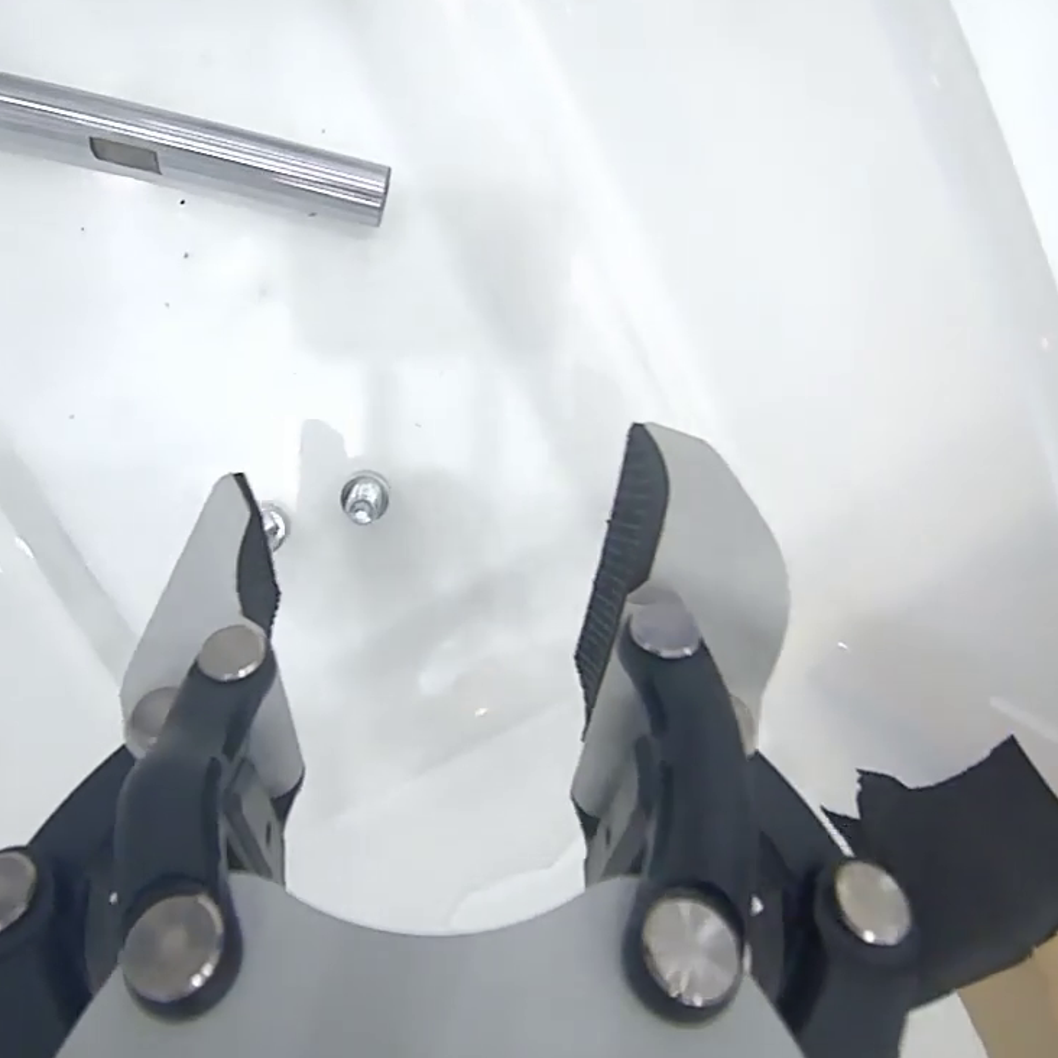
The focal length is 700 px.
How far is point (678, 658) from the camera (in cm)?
8.2
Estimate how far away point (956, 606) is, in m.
0.193
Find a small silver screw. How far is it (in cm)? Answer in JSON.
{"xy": [360, 502], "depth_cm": 18.2}
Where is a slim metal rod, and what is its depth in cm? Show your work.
Location: (64, 126)
Endpoints: (50, 157), (67, 87)
Span in pixels = √((67 - 50)² + (157 - 87)²) = 72 px
Actual span ≈ 1.7 cm
Depth = focal length × actual span / span in pixels = 700 × 1.7 / 72 = 16.5 cm
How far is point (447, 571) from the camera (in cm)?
18.7
